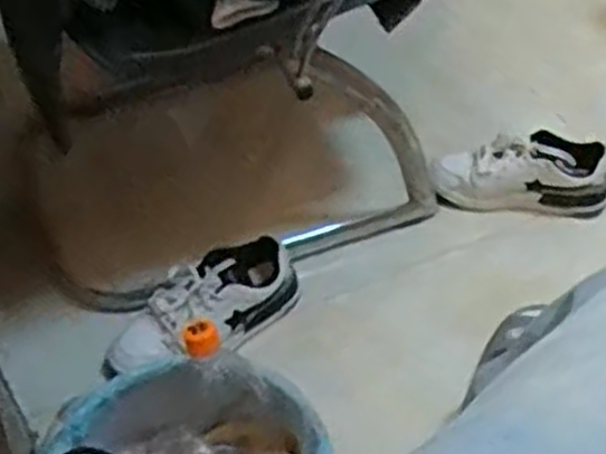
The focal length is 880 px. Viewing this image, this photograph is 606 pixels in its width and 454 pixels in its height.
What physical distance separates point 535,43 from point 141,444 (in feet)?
3.571

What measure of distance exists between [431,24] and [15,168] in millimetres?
715

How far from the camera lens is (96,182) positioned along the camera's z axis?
4.755ft

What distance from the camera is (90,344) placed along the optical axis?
3.735 ft

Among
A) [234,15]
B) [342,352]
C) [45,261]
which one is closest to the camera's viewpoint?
[234,15]

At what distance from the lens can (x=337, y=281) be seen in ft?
4.161

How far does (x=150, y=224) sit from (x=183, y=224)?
0.064 metres

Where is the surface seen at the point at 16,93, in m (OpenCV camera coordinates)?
(-0.391, -0.182, 1.223)

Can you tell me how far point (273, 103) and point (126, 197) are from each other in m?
0.299

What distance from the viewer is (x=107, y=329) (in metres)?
1.160

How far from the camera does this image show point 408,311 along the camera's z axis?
131.3 centimetres

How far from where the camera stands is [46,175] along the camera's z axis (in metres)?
1.372

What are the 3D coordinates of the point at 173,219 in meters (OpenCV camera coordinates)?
(-0.229, -0.012, 1.571)

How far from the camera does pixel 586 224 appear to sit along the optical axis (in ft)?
4.365

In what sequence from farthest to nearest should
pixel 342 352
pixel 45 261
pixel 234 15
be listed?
1. pixel 45 261
2. pixel 342 352
3. pixel 234 15

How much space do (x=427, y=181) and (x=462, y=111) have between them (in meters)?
0.281

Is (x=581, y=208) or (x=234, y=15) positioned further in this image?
(x=581, y=208)

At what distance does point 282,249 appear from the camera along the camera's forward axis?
3.825 ft

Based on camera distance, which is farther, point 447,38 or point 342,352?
point 447,38

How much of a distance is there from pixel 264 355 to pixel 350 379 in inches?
5.78

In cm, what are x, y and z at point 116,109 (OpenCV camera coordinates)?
(-29.3, -18.5, 140.6)

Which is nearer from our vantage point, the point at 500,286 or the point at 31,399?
the point at 31,399

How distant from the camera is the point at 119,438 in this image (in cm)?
76.9
